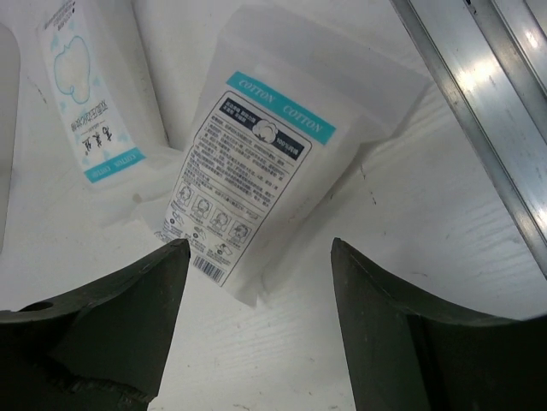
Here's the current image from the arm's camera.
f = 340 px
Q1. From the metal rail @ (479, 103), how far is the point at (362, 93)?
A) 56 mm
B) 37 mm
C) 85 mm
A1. A

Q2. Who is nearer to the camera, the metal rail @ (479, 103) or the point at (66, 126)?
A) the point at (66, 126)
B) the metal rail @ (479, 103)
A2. B

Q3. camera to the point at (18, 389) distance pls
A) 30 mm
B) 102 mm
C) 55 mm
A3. C

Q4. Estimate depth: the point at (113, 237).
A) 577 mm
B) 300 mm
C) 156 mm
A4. B

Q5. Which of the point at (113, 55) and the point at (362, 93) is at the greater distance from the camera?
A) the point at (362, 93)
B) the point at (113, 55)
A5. B

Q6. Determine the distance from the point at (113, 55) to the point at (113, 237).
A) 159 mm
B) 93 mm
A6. A

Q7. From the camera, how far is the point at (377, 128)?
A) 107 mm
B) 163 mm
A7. B

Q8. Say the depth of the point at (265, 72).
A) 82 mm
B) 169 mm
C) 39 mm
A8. B

